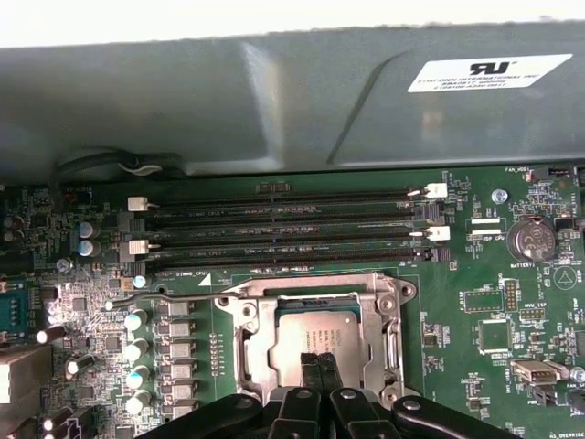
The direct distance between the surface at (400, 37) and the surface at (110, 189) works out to 17cm.
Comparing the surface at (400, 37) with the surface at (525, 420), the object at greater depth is the surface at (525, 420).
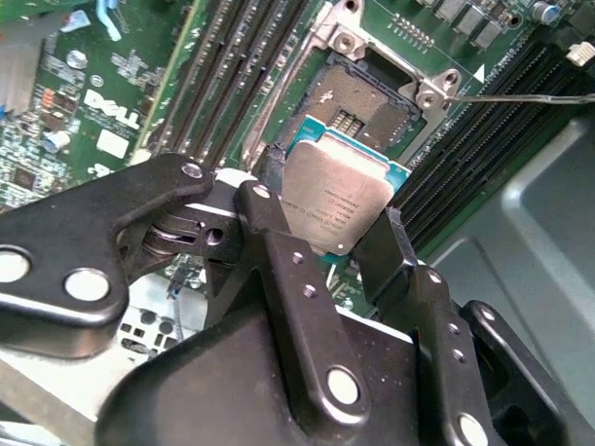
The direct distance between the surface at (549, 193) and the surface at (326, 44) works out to 13cm.
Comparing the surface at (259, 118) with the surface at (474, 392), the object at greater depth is the surface at (259, 118).
